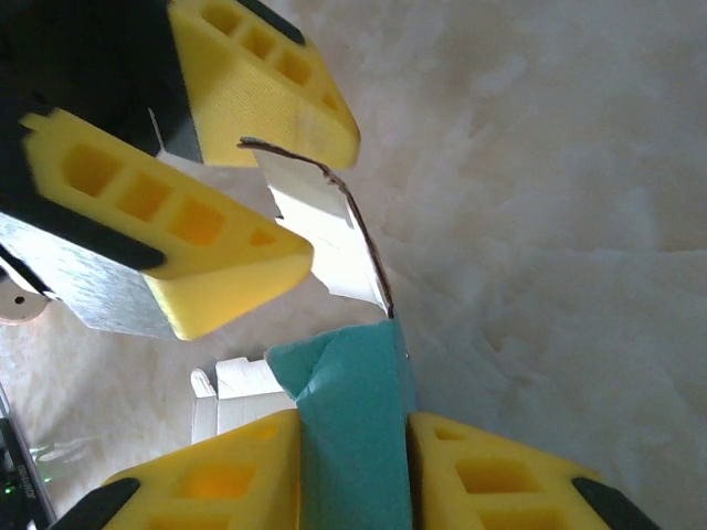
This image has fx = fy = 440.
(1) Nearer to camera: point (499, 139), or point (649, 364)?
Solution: point (649, 364)
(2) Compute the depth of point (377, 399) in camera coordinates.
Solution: approx. 7.3 centimeters
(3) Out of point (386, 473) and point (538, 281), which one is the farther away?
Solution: point (538, 281)
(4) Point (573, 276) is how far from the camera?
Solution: approx. 17.9 centimeters
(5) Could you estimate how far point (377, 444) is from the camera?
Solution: approx. 7.0 centimeters
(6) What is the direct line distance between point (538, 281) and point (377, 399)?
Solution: approx. 13.7 centimeters
